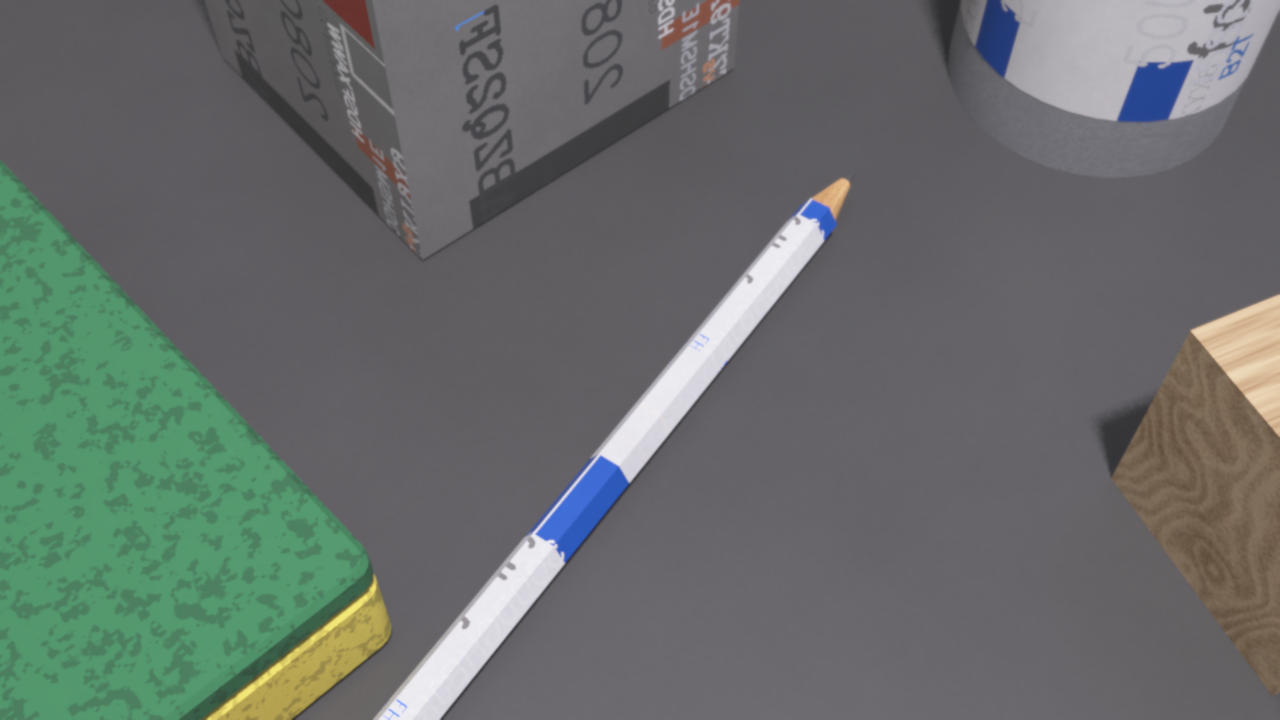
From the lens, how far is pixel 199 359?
0.246m

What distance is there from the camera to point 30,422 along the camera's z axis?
0.209 metres

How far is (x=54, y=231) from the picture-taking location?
230mm

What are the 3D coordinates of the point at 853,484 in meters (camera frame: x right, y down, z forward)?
(0.035, 0.020, 0.232)

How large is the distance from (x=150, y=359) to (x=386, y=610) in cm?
5.2

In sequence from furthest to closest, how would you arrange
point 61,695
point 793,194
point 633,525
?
point 793,194, point 633,525, point 61,695

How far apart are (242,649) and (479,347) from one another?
7.6 centimetres

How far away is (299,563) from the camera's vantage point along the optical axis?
0.196m

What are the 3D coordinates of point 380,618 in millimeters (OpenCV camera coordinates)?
(-38, 38, 208)

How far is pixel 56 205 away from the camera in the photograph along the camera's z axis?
0.267 metres

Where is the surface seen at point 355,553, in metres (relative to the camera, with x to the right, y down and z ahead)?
(-0.039, 0.027, 0.197)

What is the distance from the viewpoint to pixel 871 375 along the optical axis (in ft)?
0.803

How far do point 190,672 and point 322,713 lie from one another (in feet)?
0.093

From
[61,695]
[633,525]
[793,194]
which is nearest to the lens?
[61,695]

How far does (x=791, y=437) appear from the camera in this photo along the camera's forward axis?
0.779 feet

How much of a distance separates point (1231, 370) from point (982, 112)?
0.095m

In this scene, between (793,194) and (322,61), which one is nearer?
(322,61)

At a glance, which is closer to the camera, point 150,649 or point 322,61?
point 150,649

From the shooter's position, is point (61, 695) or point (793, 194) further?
point (793, 194)

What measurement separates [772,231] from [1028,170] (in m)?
0.052

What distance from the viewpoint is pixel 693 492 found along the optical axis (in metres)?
0.231

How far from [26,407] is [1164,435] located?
0.170 metres

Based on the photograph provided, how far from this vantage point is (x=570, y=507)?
0.221 metres
